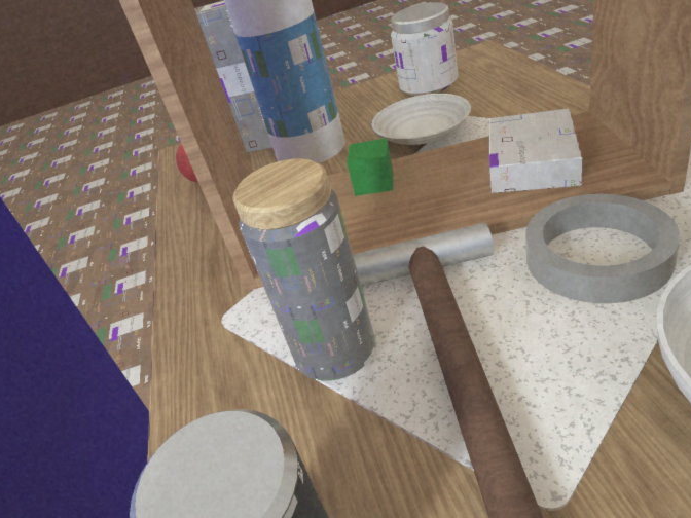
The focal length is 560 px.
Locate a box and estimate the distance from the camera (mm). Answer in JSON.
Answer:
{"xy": [534, 152], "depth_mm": 487}

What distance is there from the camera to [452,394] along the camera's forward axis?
1.093ft

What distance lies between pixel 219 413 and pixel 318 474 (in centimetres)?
13.0

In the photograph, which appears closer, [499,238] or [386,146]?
[499,238]

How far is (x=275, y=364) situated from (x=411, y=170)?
0.257 m

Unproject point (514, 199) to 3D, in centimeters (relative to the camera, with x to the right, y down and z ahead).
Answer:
(14.6, -5.1, 48.7)

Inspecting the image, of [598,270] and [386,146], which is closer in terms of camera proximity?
[598,270]

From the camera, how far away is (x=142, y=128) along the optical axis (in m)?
2.680

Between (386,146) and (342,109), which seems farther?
(342,109)

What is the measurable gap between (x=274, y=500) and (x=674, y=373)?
21.6 centimetres

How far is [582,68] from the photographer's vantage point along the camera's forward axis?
2092mm

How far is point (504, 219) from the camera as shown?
468 mm

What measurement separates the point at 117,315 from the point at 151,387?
1207 millimetres

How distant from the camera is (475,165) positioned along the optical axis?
54.5 centimetres

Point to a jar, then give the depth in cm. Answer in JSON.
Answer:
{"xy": [424, 48], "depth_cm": 69.5}

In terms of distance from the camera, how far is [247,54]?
589 millimetres

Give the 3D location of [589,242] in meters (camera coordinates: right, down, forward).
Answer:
(0.190, -0.013, 0.440)

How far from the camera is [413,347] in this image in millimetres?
394

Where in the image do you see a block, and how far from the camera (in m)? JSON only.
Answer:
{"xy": [370, 167], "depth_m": 0.529}

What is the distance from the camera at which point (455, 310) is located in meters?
0.381

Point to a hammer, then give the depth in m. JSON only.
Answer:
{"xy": [460, 359], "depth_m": 0.344}
